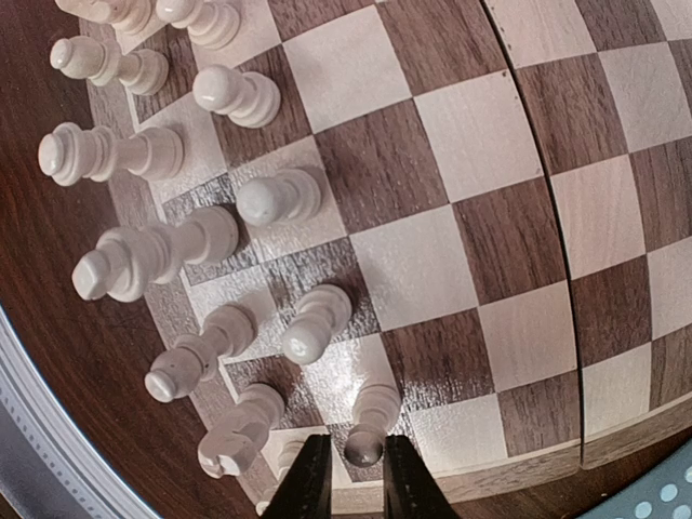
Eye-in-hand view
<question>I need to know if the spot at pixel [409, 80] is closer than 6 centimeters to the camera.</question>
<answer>no</answer>
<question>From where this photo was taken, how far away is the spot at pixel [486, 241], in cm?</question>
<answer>9.6 centimeters</answer>
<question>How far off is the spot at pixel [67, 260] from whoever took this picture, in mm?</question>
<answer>164 millimeters</answer>
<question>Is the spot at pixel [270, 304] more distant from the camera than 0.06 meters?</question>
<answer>yes</answer>
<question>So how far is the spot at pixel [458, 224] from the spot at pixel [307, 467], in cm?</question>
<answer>7.3 centimeters</answer>
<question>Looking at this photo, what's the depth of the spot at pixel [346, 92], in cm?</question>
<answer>9.5 centimeters</answer>
